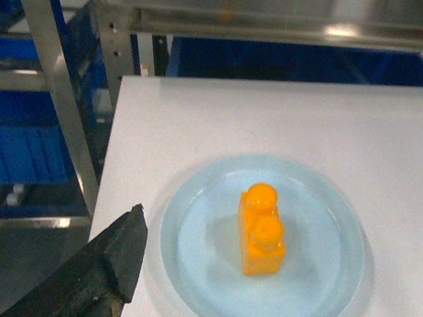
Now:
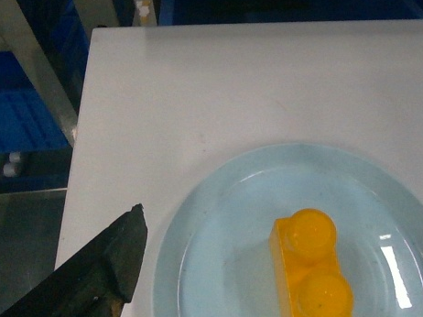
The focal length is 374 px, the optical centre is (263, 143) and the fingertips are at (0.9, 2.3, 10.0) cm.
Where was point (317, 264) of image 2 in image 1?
[264, 213]
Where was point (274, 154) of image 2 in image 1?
[245, 161]
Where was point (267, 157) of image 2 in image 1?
[240, 162]
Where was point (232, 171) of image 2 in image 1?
[215, 170]
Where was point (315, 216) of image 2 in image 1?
[265, 187]
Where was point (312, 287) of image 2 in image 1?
[260, 223]
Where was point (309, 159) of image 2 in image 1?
[269, 166]
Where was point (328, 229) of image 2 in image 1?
[272, 194]
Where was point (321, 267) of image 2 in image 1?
[267, 215]
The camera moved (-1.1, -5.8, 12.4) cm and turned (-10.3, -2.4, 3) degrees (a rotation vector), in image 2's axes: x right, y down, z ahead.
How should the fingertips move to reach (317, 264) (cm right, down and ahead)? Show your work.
Same point in image 1: (264, 213)
Lens distortion: small
Corrected for the turn = (264, 213) rotated by (10.3, 2.4, -3) degrees = (281, 144)
Parallax in y = 144 − 264 = -120 px
Pixels from centre = 144 − 143 = 1 px
Depth = (focal length × move down − pixels from centre × move ahead) / parallax = (374 × (-5.8) − 1 × 12.4) / (-120) = (-2169.2 − 12.4) / (-120) = -2181.6 / (-120) = 18.2 cm
Right of the camera = (x − centre x) × depth / focal length = (317 − 263) × 18.2 / 374 = 2.6 cm
Down from the camera = (y − centre y) × depth / focal length = (264 − 143) × 18.2 / 374 = 5.9 cm
Offset = (right, down, depth) − fingertips = (2.6, 5.9, 18.2) − (0.9, 2.3, 10.0) = (1.7, 3.6, 8.2) cm
Is that point where the fingertips would close? no
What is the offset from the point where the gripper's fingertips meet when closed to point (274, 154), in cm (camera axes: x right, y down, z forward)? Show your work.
Same point in image 1: (245, 161)
Lens distortion: small
Corrected for the turn = (245, 161) rotated by (10.3, 2.4, -3) degrees = (260, 94)
Parallax in y = 94 − 154 = -60 px
Pixels from centre = 94 − 143 = -49 px
Depth = (focal length × move down − pixels from centre × move ahead) / parallax = (374 × (-5.8) − (-49) × 12.4) / (-60) = (-2169.2 − (-607.6)) / (-60) = -1561.6 / (-60) = 26.0 cm
Right of the camera = (x − centre x) × depth / focal length = (274 − 263) × 26.0 / 374 = 0.8 cm
Down from the camera = (y − centre y) × depth / focal length = (154 − 143) × 26.0 / 374 = 0.8 cm
Offset = (right, down, depth) − fingertips = (0.8, 0.8, 26.0) − (0.9, 2.3, 10.0) = (-0.1, -1.5, 16.0) cm
Is that point where the fingertips would close? no
